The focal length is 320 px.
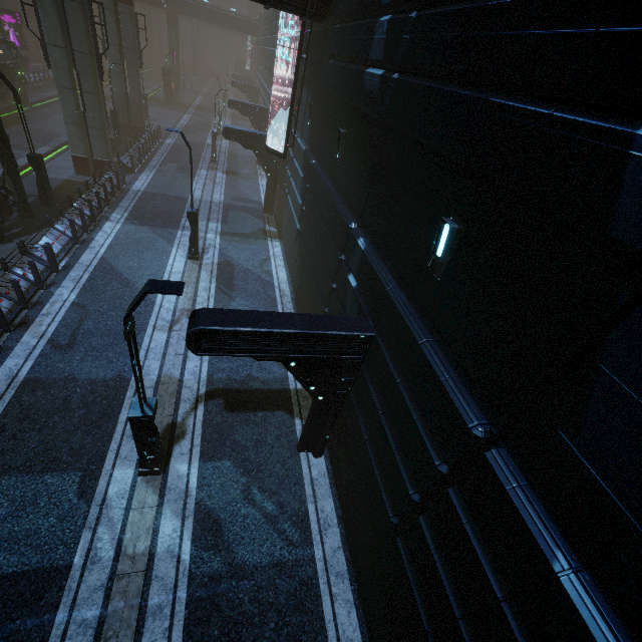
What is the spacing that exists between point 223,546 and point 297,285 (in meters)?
10.3

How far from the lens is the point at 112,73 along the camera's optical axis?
84.9 feet

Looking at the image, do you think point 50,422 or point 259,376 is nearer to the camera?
point 50,422

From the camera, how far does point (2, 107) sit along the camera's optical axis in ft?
88.0

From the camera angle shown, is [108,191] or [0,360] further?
[108,191]

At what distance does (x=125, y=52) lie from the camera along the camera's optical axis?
82.7 feet

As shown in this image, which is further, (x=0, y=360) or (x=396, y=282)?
(x=0, y=360)

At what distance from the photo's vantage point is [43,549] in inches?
261

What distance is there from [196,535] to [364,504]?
12.9ft

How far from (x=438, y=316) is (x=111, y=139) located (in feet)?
99.4

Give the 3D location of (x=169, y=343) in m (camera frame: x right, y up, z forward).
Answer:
(-5.48, -0.81, 11.57)

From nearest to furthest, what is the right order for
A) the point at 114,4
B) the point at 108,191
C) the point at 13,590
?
the point at 13,590 < the point at 108,191 < the point at 114,4

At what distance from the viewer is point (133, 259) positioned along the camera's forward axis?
15.1 meters

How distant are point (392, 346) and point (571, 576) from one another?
12.0 ft

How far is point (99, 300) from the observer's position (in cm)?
1249

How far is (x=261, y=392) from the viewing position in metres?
10.9

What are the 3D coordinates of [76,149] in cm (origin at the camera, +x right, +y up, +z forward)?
(-1512, 1059, 1988)

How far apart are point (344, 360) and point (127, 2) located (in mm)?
32806

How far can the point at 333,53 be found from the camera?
10492 mm

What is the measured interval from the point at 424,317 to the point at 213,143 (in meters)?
29.5

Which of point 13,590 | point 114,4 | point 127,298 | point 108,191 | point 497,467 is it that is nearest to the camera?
point 497,467

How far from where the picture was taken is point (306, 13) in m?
11.1

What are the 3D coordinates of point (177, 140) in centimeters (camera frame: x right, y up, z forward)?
(-1431, 1790, 3191)
